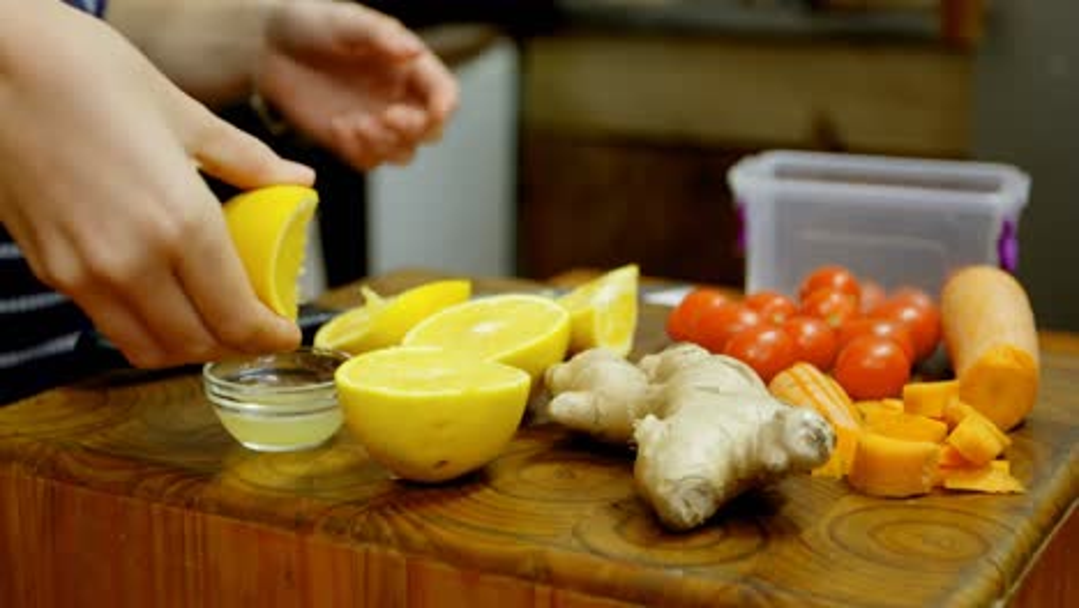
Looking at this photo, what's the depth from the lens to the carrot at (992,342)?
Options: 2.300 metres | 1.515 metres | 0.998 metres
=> 0.998 metres
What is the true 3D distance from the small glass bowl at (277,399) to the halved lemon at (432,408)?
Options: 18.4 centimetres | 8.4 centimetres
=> 8.4 centimetres
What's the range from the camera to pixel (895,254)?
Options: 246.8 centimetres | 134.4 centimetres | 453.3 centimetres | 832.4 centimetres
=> 134.4 centimetres
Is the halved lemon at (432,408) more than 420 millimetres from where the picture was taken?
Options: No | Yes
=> Yes
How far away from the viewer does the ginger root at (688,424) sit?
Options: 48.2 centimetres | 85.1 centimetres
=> 85.1 centimetres
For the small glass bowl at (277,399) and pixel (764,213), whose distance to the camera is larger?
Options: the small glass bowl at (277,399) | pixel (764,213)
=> pixel (764,213)
